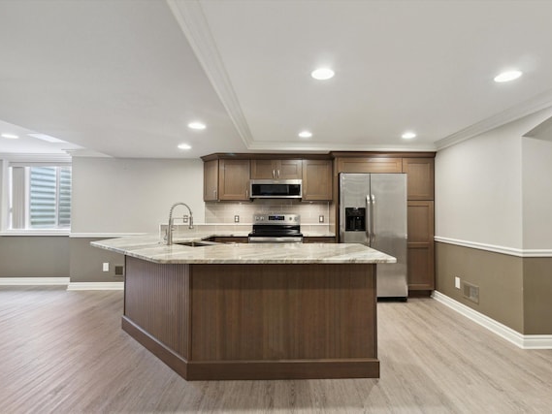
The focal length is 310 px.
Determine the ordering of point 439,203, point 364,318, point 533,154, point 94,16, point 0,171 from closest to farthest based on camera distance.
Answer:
1. point 94,16
2. point 364,318
3. point 533,154
4. point 439,203
5. point 0,171

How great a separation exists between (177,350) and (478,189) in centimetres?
355

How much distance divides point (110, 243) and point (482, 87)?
362 cm

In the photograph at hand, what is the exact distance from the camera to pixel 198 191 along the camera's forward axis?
16.9 ft

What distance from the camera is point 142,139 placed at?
386 centimetres

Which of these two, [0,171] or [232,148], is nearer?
[232,148]

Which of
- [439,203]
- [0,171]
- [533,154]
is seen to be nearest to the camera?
[533,154]

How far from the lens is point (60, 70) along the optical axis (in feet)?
6.58

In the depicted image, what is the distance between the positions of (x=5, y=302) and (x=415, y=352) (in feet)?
17.3

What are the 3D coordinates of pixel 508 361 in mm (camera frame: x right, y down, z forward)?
(1968, 1302, 2510)

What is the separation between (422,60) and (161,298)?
271 cm

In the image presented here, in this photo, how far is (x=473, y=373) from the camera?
2.30 meters

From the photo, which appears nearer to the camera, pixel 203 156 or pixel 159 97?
pixel 159 97

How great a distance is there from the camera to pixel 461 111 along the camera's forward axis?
302 centimetres

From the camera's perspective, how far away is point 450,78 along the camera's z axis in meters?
2.29

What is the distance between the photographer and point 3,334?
321cm

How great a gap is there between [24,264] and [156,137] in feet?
12.6

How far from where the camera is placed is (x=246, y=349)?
2306mm

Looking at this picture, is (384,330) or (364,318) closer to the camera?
(364,318)

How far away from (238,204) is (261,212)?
421 mm

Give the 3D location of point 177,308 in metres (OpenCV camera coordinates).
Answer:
(-0.77, 0.80, 2.42)

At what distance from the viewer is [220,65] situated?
6.92 ft

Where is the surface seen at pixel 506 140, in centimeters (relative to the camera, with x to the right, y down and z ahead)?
(238, -69, 306)
